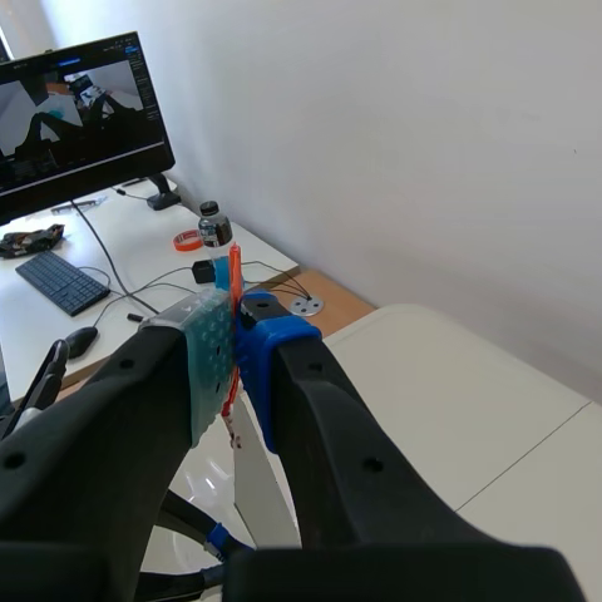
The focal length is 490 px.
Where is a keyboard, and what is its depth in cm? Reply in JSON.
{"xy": [52, 275], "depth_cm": 138.3}
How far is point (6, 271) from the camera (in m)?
1.481
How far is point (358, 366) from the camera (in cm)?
60.4
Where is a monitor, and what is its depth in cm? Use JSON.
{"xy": [15, 138], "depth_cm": 126.1}
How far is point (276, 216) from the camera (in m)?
1.267
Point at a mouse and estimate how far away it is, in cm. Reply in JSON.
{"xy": [82, 339], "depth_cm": 109.2}
